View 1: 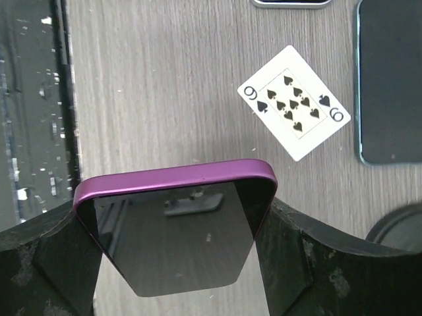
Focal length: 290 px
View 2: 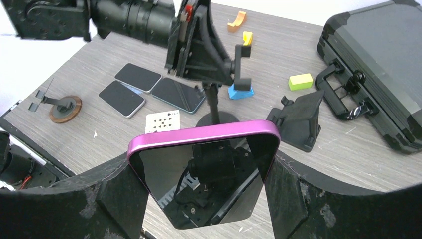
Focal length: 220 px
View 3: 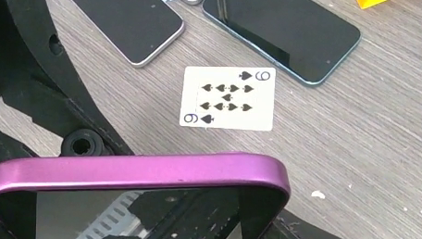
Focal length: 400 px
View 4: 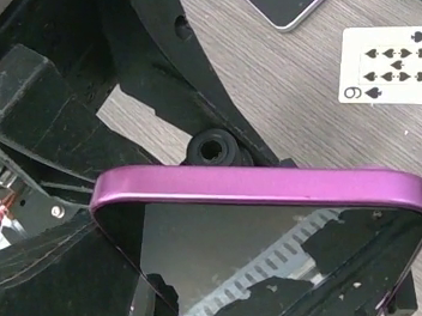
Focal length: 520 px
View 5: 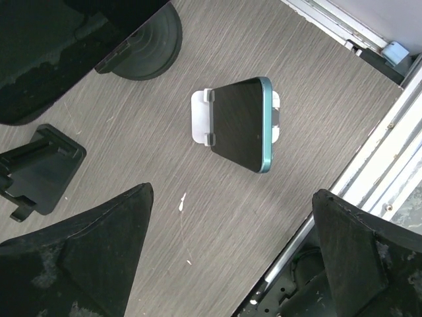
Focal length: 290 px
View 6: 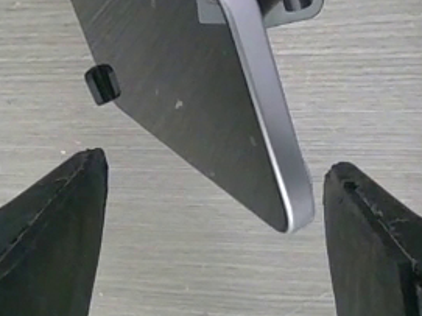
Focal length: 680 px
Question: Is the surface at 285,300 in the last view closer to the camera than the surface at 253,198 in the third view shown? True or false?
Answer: False.

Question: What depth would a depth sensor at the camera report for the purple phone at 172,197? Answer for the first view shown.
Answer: Approx. 9.7 cm.

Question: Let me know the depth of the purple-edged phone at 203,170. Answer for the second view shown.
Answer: Approx. 11.3 cm.

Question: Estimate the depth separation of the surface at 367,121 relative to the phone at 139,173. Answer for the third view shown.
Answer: Approx. 28.9 cm.

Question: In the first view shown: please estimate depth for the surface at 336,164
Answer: Approx. 27.3 cm.

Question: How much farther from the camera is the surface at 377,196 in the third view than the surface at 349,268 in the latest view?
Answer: 24.6 cm.

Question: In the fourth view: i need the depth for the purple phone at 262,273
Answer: Approx. 13.2 cm.

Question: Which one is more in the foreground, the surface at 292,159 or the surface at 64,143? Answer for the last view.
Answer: The surface at 292,159.

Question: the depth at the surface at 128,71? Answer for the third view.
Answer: Approx. 42.1 cm.

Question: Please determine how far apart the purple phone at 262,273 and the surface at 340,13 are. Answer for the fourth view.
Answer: Approx. 32.9 cm.

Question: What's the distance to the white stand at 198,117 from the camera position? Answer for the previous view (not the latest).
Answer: Approx. 36.4 cm.

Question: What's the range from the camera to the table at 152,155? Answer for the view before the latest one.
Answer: Approx. 39.0 cm.

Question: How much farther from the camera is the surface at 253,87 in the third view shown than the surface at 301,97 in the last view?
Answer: 6.5 cm.

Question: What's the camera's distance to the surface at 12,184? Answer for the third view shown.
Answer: Approx. 8.3 cm.

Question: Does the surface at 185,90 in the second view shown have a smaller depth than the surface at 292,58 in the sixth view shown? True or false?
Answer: False.

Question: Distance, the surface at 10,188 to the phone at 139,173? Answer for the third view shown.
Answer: Approx. 2.9 cm.

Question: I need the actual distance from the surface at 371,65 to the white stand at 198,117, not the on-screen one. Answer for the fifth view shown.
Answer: Approx. 23.1 cm.

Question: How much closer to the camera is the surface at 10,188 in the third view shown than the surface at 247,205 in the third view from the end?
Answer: 2.5 cm.

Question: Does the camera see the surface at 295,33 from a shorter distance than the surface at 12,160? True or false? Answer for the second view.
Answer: False.

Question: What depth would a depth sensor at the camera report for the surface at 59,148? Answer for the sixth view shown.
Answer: Approx. 37.8 cm.

